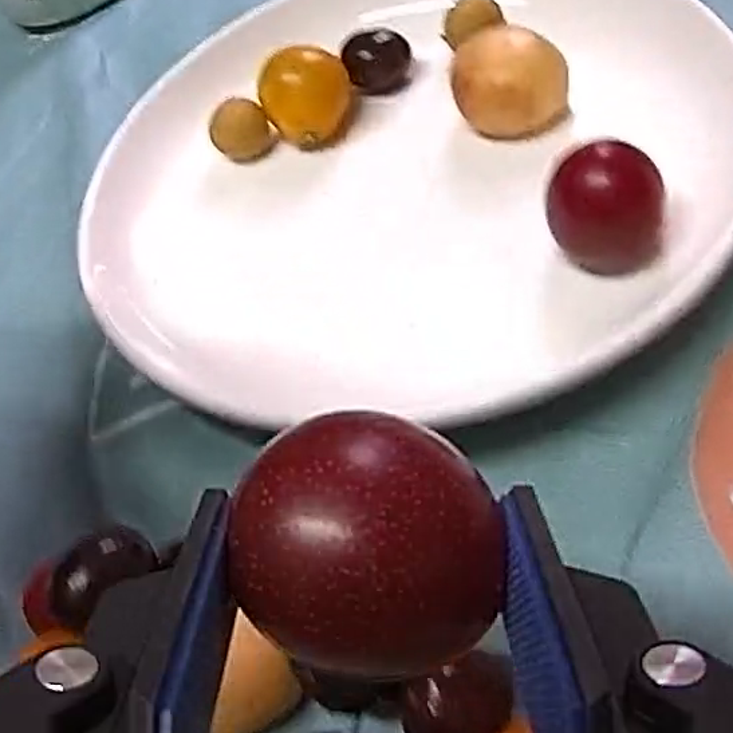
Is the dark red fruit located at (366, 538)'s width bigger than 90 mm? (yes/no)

no

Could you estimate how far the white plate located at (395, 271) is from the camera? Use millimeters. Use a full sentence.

From where the picture was taken, the white plate located at (395, 271) is about 283 mm away.

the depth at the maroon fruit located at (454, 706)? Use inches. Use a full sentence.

Relative to the camera, the maroon fruit located at (454, 706) sits at a depth of 6.9 in.

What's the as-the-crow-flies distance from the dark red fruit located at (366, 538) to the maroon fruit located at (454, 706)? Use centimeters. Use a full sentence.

The Euclidean distance from the dark red fruit located at (366, 538) to the maroon fruit located at (454, 706) measures 10.5 cm.

